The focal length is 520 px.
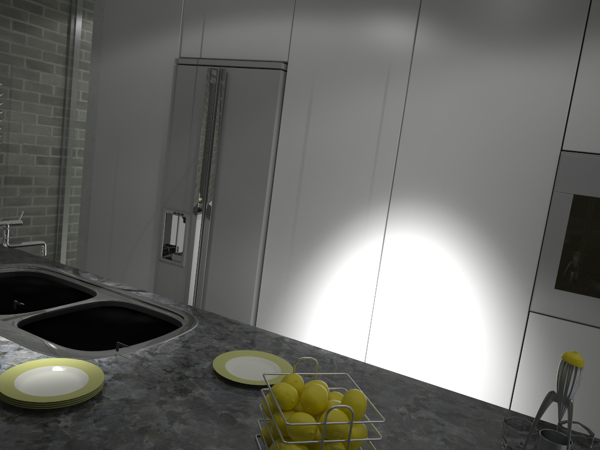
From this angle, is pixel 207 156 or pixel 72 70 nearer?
pixel 207 156

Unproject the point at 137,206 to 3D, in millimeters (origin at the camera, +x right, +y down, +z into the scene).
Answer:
(-1041, -119, 3338)

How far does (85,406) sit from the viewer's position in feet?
3.66

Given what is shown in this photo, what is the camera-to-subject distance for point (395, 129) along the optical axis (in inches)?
98.2

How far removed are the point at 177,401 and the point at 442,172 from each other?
5.46 feet

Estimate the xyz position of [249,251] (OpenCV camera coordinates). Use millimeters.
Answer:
(-283, 149, 2898)

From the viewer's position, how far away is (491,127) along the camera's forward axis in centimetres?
229

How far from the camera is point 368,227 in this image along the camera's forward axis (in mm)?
2593

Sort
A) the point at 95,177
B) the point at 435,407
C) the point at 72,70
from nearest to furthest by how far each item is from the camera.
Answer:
the point at 435,407
the point at 95,177
the point at 72,70

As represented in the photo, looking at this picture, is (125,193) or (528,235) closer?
(528,235)

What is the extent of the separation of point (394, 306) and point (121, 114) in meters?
2.12

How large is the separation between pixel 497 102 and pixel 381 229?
0.78 meters

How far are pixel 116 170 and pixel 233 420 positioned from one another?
8.63ft

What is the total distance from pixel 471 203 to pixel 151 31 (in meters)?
2.18

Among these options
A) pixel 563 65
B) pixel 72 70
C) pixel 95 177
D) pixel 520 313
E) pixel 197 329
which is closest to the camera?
pixel 197 329

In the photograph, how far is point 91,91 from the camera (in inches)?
137

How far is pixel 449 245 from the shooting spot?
241cm

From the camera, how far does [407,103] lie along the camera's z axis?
2459 millimetres

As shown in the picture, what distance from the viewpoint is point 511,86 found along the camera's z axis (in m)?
2.24

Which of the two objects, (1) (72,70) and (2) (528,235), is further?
(1) (72,70)

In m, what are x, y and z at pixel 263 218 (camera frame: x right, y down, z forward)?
(-0.20, -0.04, 2.84)

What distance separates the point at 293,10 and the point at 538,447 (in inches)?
92.7

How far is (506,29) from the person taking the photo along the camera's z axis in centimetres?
223
